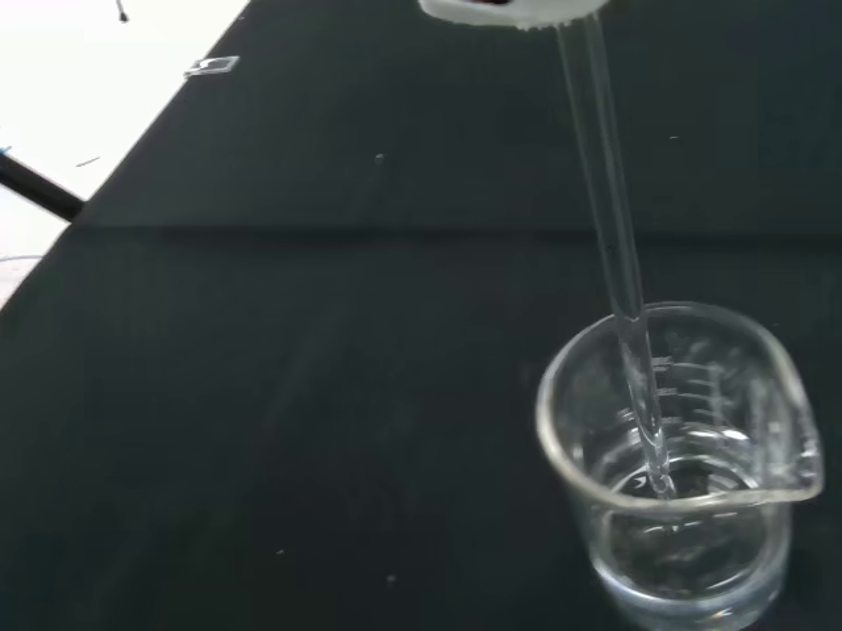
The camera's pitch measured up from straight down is 45 deg.
